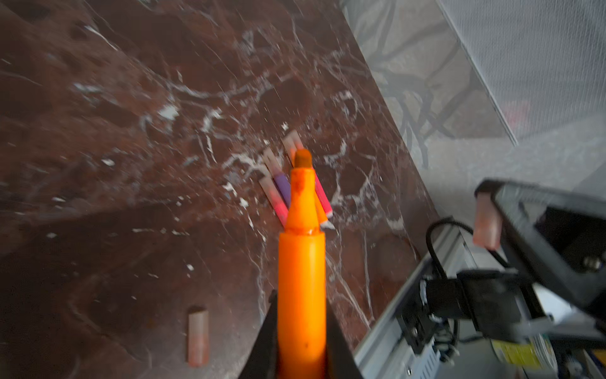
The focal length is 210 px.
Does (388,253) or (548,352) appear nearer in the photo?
(388,253)

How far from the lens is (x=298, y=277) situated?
0.061m

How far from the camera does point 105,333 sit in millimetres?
157

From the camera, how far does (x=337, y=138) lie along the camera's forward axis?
1.359ft

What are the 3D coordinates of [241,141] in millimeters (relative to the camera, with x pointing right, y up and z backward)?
(-80, 58, -280)

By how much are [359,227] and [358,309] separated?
0.386 ft

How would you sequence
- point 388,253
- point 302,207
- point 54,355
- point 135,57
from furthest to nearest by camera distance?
point 388,253 → point 135,57 → point 54,355 → point 302,207

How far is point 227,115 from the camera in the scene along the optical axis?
28.1 centimetres

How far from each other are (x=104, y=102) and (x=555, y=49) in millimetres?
757

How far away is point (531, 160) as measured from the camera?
48.8 centimetres

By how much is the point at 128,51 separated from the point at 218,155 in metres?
0.139

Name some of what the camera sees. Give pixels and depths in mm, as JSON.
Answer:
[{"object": "loose pinkish cap", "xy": [197, 338], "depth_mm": 178}, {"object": "uncapped orange plastic marker pen", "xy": [302, 279], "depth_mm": 61}]

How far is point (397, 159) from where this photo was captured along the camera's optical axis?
1.762 feet

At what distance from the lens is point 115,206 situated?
0.603 ft

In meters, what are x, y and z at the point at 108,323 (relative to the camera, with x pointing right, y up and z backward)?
(-0.145, -0.094, -0.159)

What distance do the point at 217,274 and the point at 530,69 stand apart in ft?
2.296

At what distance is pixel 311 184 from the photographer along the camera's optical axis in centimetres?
6.8

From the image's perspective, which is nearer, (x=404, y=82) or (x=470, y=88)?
(x=470, y=88)
